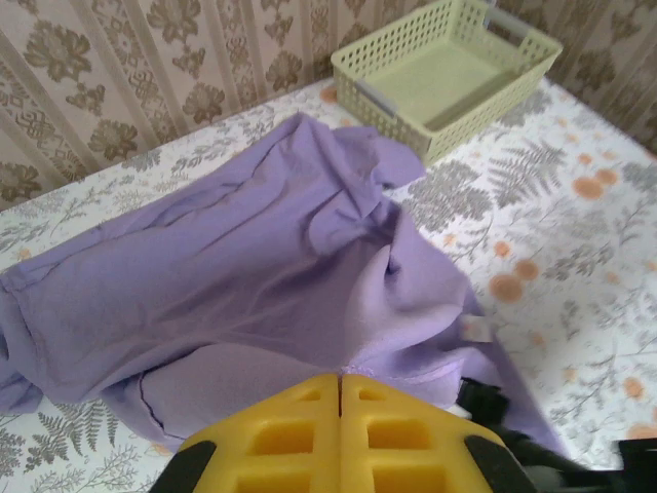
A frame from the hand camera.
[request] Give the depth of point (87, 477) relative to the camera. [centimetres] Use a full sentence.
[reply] Measured from the camera, point (87, 477) is 38.1 cm away.
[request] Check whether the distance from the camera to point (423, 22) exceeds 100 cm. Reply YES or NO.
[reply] NO
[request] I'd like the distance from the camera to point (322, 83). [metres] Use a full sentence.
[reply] From the viewpoint of this photo, point (322, 83) is 0.669 m away.
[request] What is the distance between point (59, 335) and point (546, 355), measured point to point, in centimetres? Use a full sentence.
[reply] The 3D distance between point (59, 335) and point (546, 355) comes to 53.3 cm.
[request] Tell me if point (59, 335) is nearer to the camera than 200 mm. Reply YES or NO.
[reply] NO
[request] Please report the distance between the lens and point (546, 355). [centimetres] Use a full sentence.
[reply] The camera is separated from point (546, 355) by 44.2 cm.
